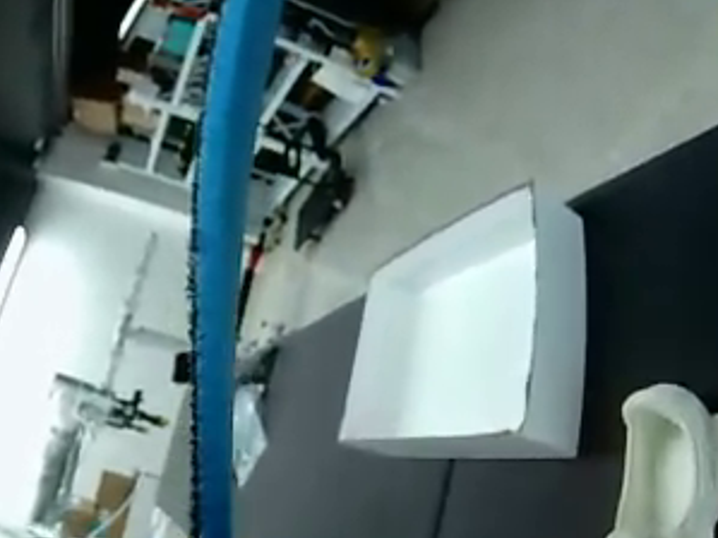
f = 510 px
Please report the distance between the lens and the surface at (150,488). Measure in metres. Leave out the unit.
3.83
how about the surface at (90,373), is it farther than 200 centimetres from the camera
Yes
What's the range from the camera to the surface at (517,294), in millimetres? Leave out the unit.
677
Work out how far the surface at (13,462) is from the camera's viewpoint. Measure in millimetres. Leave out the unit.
3610
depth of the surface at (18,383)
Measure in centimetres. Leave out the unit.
387
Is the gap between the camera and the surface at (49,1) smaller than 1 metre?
No
